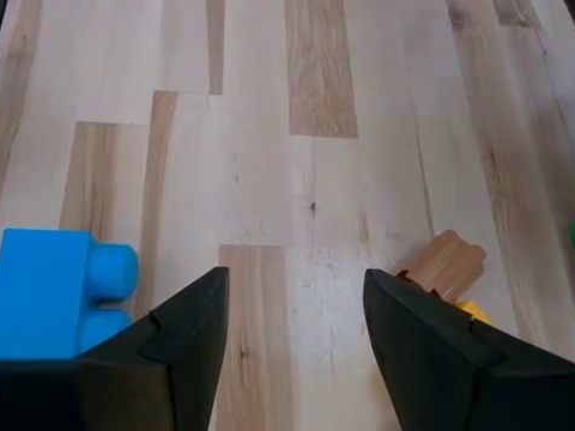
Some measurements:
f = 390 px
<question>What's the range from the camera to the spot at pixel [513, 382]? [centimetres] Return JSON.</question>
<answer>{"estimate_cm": 5.4}</answer>
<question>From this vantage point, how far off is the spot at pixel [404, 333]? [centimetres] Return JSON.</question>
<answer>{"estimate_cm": 8.3}</answer>
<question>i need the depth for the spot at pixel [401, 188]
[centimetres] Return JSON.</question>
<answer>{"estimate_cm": 25.5}</answer>
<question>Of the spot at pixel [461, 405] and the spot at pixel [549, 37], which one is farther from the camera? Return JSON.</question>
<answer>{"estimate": "spot at pixel [549, 37]"}</answer>
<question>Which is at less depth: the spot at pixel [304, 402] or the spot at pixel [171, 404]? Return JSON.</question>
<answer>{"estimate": "spot at pixel [171, 404]"}</answer>
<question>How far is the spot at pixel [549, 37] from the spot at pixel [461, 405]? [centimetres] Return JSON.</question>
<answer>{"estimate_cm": 37.2}</answer>
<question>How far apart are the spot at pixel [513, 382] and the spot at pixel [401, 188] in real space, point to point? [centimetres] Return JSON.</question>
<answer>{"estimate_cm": 21.0}</answer>
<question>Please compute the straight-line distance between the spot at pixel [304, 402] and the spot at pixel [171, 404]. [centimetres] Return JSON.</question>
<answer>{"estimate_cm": 15.9}</answer>
